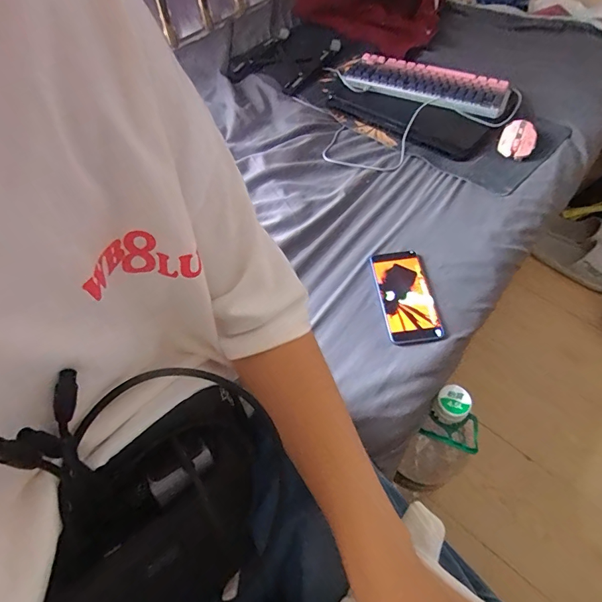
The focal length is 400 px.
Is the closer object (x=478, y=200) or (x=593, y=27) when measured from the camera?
(x=478, y=200)

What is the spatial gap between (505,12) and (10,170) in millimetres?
1337

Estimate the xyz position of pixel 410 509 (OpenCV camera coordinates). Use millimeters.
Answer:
(87, 166, 318)

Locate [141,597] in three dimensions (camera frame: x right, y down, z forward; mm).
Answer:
(-124, 230, 310)

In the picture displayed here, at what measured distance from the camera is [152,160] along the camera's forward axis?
0.211 meters

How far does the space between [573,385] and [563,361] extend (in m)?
0.066

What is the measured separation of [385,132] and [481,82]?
25.5 cm

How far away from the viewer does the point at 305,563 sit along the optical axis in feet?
1.041

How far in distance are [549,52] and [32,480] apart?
1.325 metres

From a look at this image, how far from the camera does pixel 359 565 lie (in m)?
0.255

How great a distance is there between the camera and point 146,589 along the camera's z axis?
313mm

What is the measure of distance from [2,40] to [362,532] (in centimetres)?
31.3

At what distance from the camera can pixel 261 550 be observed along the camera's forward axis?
32.6 centimetres

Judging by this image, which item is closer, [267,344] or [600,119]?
[267,344]

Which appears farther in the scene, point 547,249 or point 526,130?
point 547,249

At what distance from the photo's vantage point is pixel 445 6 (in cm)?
112.7

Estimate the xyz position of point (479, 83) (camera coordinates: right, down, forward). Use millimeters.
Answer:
(402, -488, 896)

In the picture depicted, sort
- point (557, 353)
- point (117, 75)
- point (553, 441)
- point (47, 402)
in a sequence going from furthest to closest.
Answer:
point (557, 353) > point (553, 441) > point (47, 402) > point (117, 75)

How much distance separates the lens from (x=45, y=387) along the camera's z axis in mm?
218

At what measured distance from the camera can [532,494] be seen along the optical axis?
803 millimetres

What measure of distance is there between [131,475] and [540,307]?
103.6 cm

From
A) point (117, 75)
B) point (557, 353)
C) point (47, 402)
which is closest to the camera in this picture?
point (117, 75)

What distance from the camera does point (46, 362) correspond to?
0.694ft
